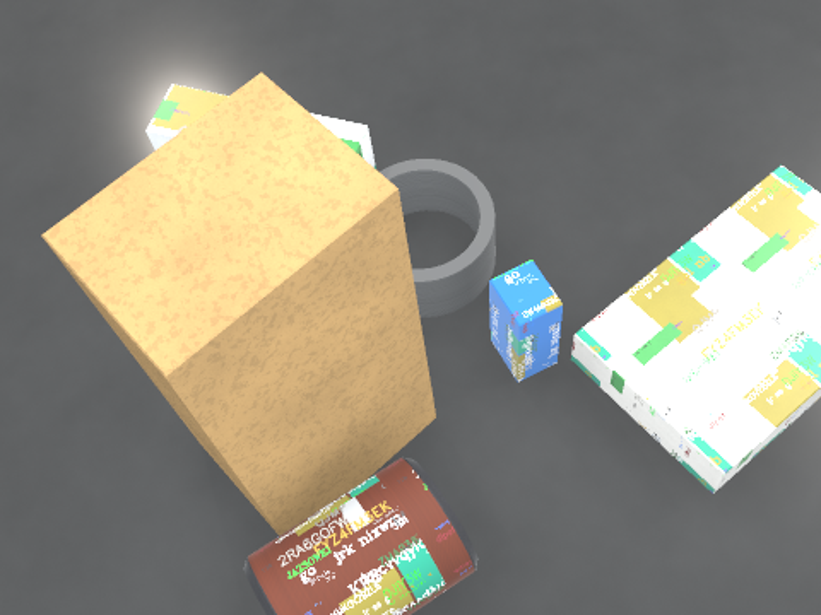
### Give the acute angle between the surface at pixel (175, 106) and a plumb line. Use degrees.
90

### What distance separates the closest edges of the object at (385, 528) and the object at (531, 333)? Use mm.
91

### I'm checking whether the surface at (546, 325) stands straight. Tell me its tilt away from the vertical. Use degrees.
0

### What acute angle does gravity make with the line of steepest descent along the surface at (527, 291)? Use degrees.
90

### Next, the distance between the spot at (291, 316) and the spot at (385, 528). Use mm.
158

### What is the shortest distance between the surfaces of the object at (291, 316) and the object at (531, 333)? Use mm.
56

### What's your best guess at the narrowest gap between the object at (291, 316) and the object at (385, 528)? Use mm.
5

